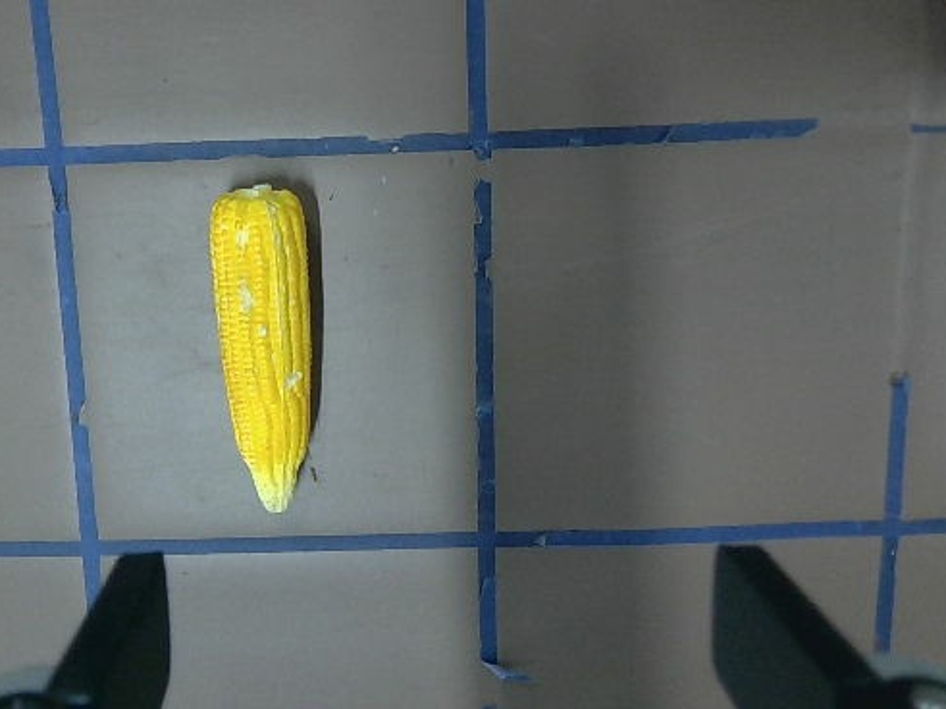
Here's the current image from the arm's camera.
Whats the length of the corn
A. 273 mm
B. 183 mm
B. 183 mm
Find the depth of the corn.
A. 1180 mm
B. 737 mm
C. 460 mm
C. 460 mm
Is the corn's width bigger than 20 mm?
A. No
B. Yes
B. Yes
